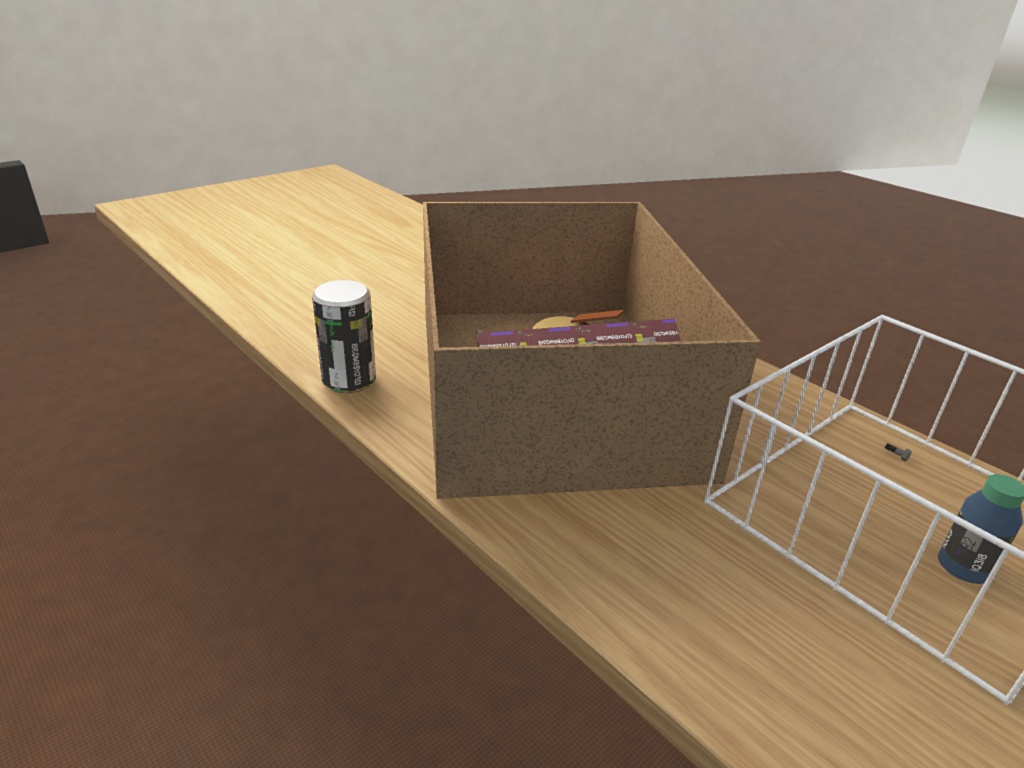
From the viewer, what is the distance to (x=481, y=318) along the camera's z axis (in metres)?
1.038

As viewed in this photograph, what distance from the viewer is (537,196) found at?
4143 millimetres

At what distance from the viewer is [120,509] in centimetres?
182.5

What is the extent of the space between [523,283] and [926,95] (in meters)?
5.012

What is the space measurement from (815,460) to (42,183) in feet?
12.797

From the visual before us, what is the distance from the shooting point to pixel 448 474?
69.5 centimetres

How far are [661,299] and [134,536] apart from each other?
1475 millimetres

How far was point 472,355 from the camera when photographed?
62.7 cm

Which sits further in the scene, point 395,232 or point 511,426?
point 395,232

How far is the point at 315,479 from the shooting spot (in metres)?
1.956

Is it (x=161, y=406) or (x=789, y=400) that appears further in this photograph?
(x=161, y=406)

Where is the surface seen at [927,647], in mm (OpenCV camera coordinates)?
(336, 213, 578)

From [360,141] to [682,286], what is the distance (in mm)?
3379

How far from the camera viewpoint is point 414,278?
1154 mm

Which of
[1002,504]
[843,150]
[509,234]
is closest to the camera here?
[1002,504]

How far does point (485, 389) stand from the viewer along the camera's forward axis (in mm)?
648

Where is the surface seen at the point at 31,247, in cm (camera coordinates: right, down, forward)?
(-215.5, -61.2, 320.5)

